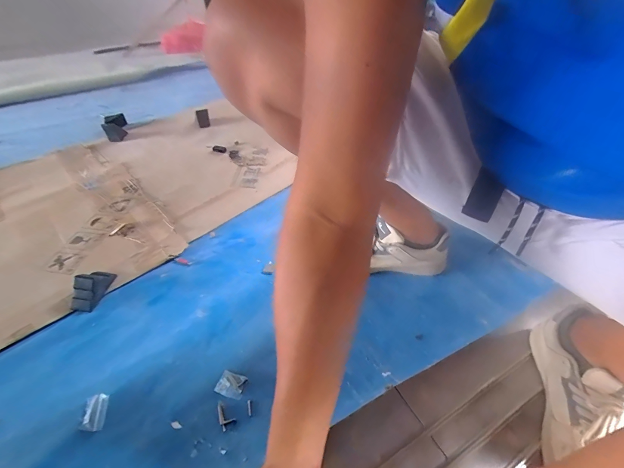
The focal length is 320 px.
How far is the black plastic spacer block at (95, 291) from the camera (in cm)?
60.4
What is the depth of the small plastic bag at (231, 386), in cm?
49.0
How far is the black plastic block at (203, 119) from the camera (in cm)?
107.2
